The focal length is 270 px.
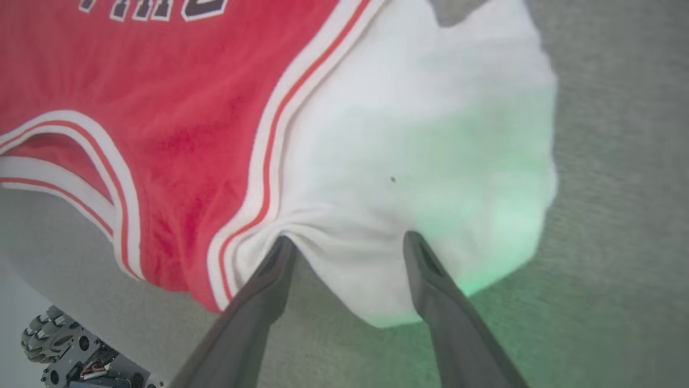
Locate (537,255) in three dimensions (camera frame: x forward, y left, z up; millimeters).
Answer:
(100, -75, -24)

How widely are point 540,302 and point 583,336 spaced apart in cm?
1.8

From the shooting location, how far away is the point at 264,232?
0.387 ft

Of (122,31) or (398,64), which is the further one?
(122,31)

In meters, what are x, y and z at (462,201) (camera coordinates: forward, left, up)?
(0.108, -0.049, -0.004)

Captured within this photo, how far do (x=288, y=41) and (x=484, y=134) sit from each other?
0.319 ft

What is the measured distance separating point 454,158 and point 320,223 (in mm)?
63

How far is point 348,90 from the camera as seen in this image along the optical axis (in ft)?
0.393

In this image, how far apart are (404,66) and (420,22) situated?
1.9cm

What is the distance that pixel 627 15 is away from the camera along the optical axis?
0.306 feet

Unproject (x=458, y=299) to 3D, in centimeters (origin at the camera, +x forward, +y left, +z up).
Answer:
(7.4, -3.3, -3.0)

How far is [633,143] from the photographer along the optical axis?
9.0 cm

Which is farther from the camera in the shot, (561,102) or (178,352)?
(178,352)

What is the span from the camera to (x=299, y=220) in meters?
0.117

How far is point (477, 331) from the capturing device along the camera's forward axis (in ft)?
0.213

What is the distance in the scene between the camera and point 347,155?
4.69 inches

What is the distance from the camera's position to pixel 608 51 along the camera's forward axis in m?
0.094

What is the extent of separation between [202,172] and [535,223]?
15.1 centimetres

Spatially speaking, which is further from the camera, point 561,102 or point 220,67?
point 220,67

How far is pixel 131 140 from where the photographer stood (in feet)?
0.466

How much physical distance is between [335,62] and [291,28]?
0.092 ft
